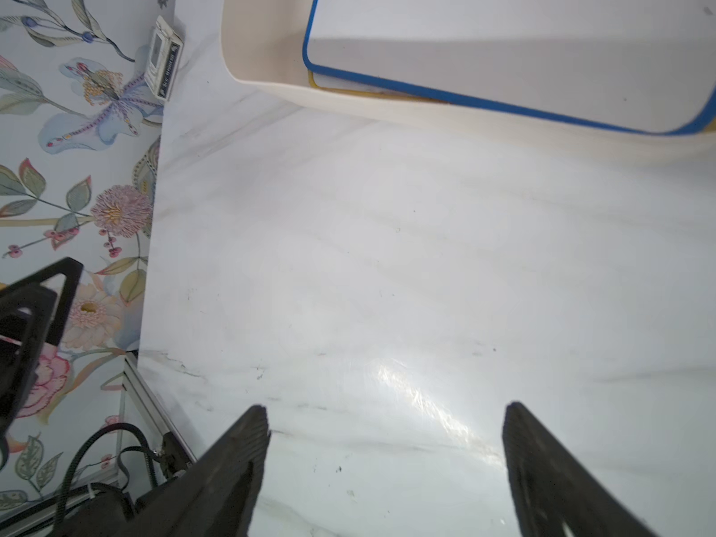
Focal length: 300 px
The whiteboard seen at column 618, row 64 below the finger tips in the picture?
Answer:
No
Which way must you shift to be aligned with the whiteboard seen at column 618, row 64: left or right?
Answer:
Right
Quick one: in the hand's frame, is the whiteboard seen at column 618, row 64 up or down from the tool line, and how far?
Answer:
Up: 10.4 centimetres
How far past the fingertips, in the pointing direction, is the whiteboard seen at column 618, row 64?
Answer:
About 13.7 centimetres
